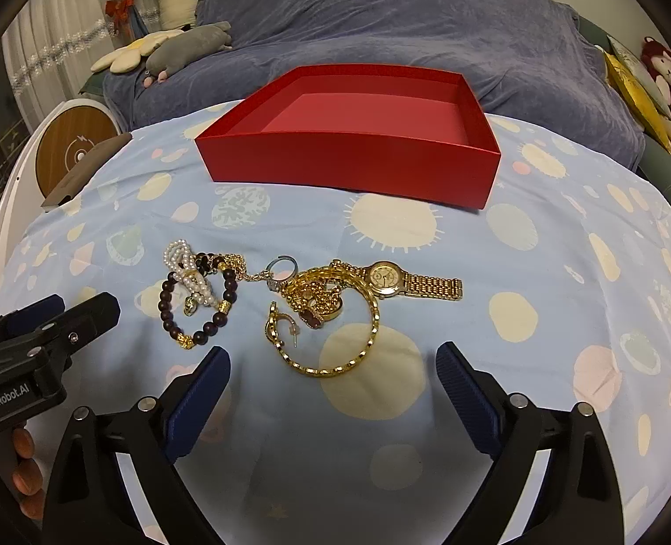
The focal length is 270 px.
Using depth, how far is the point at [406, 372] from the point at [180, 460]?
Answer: about 12.7 centimetres
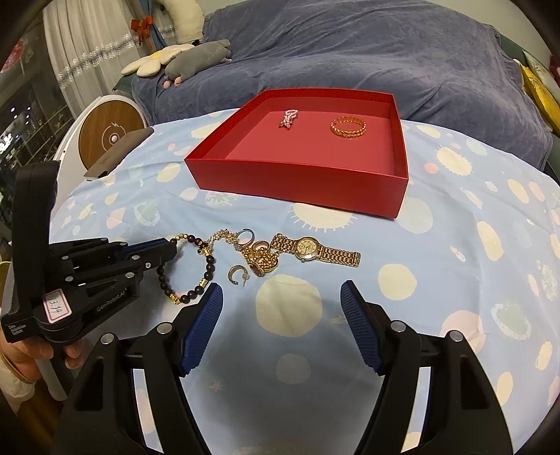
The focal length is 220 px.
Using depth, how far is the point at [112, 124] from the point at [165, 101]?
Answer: about 32.2 centimetres
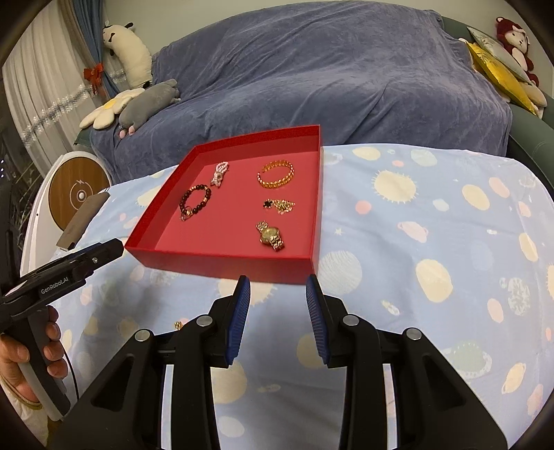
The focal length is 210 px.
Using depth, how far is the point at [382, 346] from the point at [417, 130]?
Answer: about 81.1 centimetres
